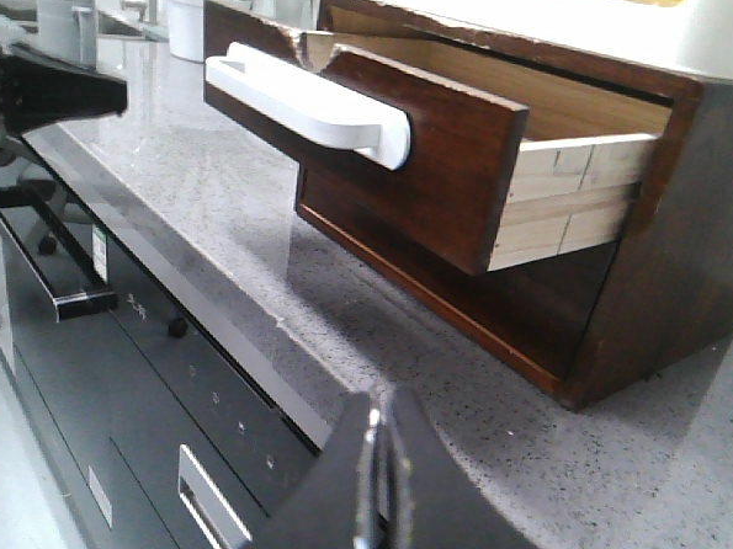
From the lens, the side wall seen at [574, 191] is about 0.301 meters away.
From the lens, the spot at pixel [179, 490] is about 0.684 meters away.
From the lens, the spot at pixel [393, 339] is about 0.435 meters away.
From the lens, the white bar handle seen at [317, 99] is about 0.350 meters away.
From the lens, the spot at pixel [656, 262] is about 0.356 meters away.
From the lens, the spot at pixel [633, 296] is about 0.360 meters away.
